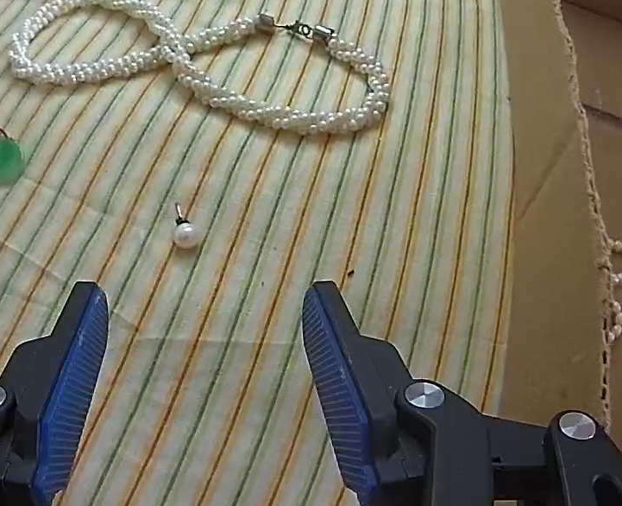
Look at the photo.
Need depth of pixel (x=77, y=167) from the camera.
About 175 millimetres.

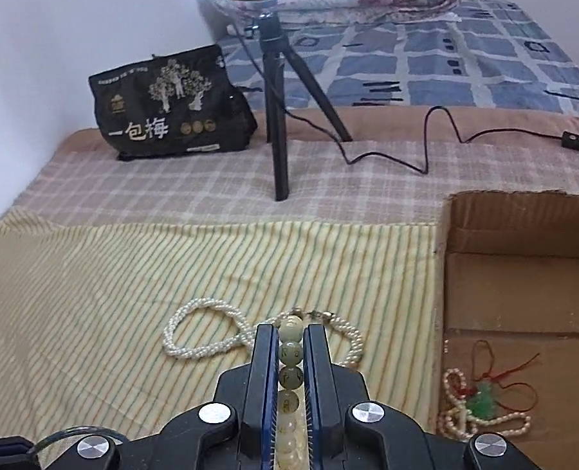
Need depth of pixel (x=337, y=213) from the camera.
About 394 millimetres.

